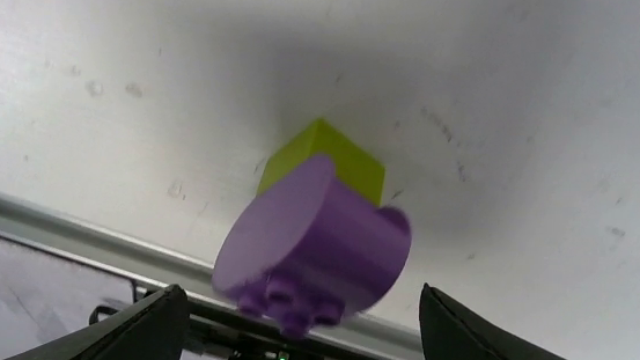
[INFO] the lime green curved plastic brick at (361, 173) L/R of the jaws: Right.
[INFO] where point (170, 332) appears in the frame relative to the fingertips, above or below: Below.
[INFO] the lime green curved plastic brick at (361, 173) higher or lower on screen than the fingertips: Higher.
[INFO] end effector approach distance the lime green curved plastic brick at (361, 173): 33 mm.
